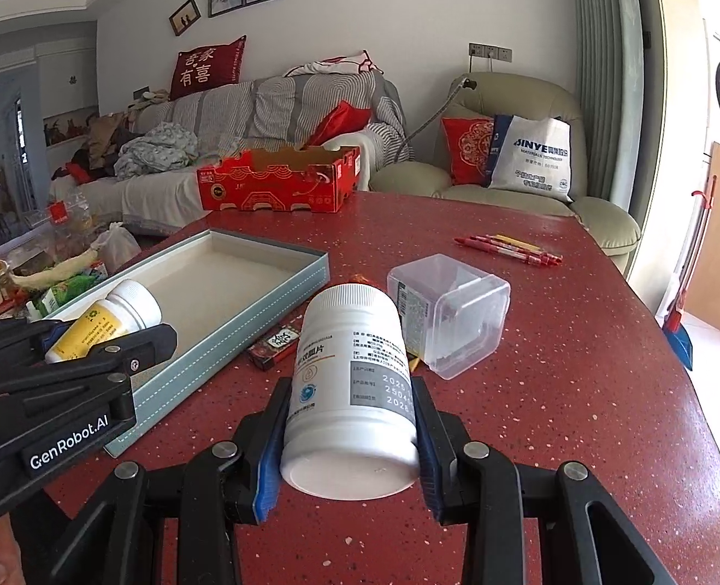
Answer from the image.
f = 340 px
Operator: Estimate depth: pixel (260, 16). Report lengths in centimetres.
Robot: Somewhere near 169.1 cm.
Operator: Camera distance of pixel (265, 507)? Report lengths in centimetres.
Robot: About 6.6 cm.
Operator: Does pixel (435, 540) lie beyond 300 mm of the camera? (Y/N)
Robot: N
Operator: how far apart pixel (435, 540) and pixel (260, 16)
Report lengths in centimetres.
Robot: Around 268.8 cm.
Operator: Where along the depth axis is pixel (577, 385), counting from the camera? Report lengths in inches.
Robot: It's 9.3 in away.
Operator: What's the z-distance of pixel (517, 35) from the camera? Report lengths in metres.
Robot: The camera is 1.382 m from pixel (517, 35).
